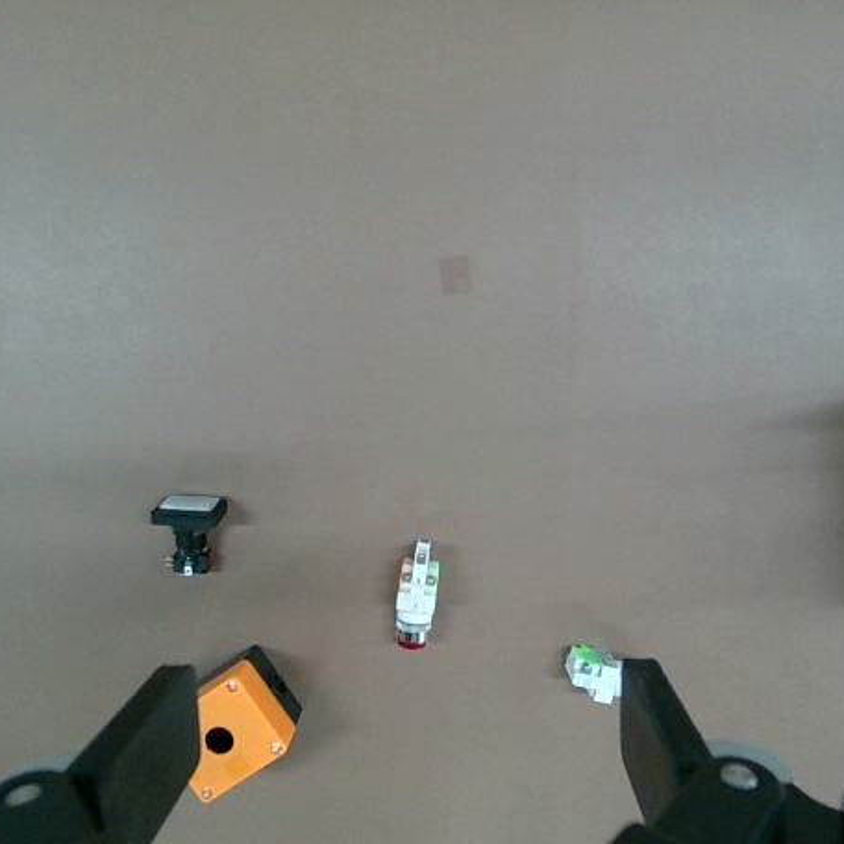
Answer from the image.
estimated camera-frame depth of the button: 21.9 inches.
